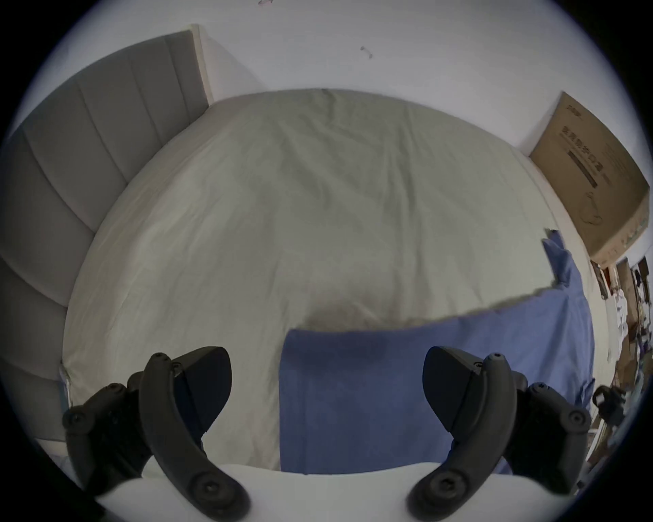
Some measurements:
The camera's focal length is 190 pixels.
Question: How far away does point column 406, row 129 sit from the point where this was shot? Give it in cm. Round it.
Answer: 34 centimeters.

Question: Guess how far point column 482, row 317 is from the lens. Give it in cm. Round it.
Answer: 15 centimeters.

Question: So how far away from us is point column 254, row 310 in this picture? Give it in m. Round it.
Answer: 0.15 meters.

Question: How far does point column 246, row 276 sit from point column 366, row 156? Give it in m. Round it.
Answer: 0.24 meters.

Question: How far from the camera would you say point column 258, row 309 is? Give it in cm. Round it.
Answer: 15 centimeters.

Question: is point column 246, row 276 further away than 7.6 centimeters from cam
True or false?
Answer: True.

